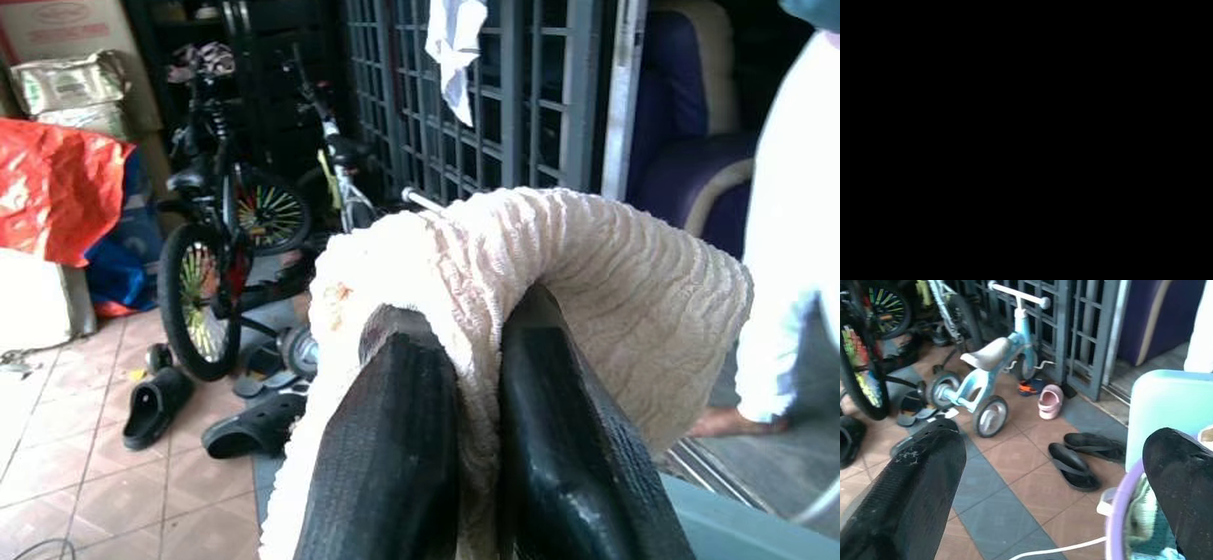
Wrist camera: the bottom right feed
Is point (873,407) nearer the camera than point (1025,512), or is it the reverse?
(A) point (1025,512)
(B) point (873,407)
(A) point (1025,512)
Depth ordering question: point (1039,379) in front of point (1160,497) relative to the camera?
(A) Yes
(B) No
(B) No
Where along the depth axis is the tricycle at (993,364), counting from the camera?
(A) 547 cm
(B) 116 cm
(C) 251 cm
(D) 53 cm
(B) 116 cm
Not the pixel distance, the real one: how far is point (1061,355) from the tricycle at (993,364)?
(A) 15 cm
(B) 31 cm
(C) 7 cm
(B) 31 cm
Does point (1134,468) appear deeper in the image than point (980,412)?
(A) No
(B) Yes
(A) No
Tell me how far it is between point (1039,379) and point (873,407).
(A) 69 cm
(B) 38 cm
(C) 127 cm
(A) 69 cm
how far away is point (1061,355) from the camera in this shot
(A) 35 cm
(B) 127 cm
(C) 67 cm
(B) 127 cm
